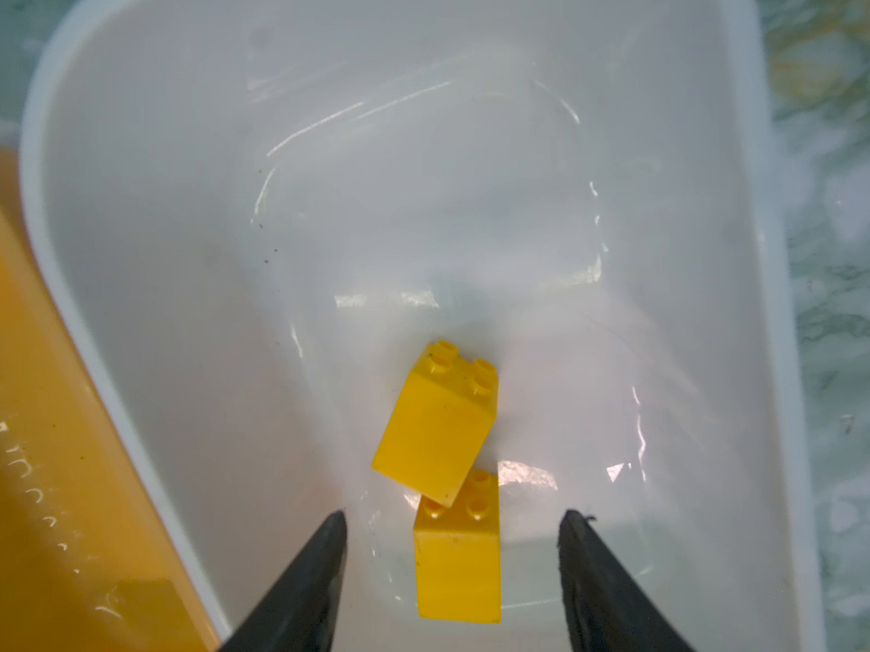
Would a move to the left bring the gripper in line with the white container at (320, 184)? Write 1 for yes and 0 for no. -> 1
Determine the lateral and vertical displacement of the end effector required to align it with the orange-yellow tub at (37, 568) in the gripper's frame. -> Left 20.8 cm, then down 10.2 cm
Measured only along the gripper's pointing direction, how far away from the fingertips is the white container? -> ~8.6 cm
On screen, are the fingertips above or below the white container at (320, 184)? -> Below
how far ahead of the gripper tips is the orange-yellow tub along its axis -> ~5.7 cm
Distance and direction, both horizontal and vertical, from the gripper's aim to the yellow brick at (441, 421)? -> Left 0.0 cm, then up 0.6 cm
